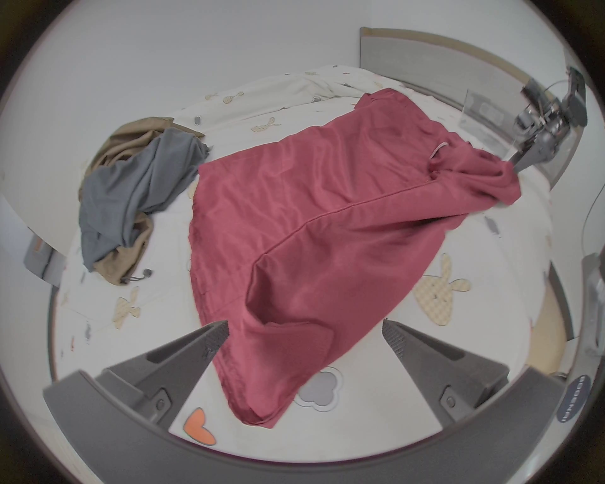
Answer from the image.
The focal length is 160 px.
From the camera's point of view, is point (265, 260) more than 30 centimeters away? Nope.
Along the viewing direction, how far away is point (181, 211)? Around 24.1 centimeters.
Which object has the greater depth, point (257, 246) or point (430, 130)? Point (430, 130).
